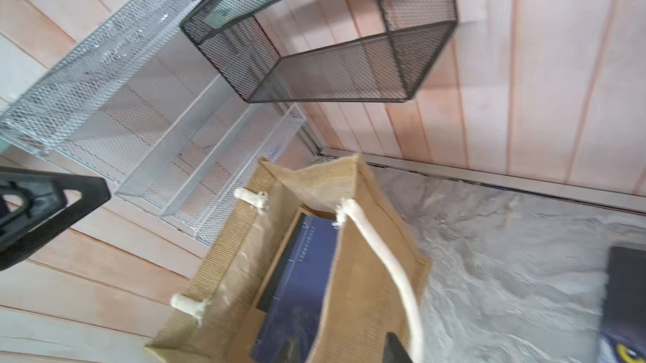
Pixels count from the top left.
[request] Does the navy book at <291, 299> lie to the right of the claw here?
[reply] No.
[request] Looking at this photo, which direction (right or left) should the gripper shift to avoid the bag at <363, 310>?
[reply] left
